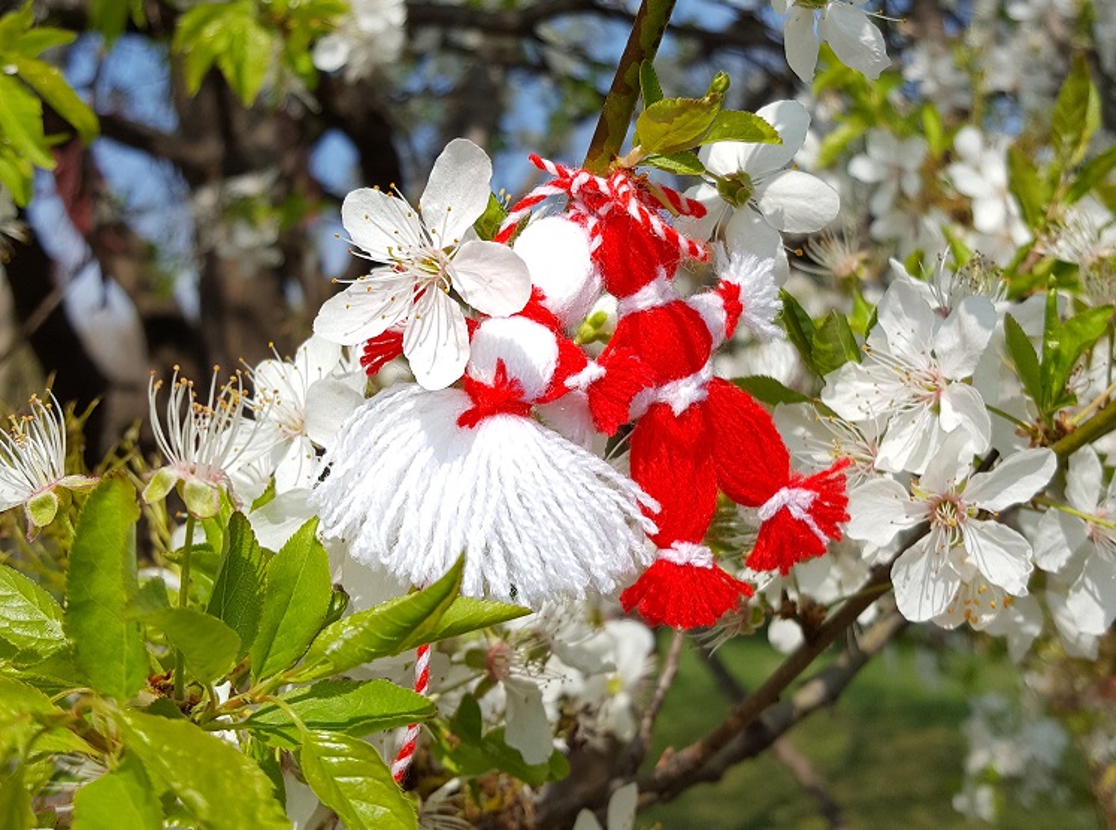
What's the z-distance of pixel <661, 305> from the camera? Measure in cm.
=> That's 20.0 cm.
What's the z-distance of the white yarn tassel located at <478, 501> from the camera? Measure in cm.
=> That's 18.2 cm.
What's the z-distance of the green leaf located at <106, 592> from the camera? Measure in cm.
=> That's 16.9 cm.
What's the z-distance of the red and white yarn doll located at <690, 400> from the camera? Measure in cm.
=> That's 19.8 cm.
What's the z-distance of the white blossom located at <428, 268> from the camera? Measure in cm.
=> That's 19.4 cm.
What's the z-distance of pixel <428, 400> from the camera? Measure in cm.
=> That's 19.1 cm.
